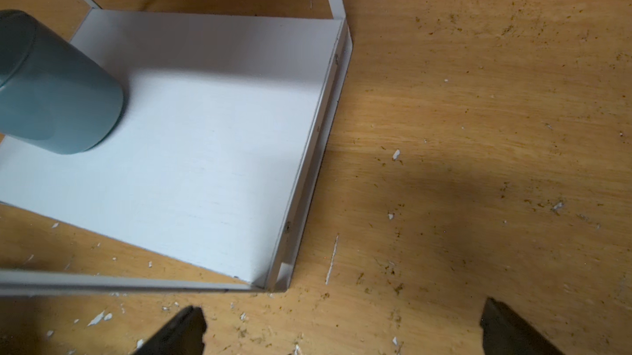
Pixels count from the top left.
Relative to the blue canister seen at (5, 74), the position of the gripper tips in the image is lower.
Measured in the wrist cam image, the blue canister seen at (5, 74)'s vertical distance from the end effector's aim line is 1.8 in up.
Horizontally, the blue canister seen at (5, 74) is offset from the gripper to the left.
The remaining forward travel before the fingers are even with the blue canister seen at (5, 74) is 4.6 in.
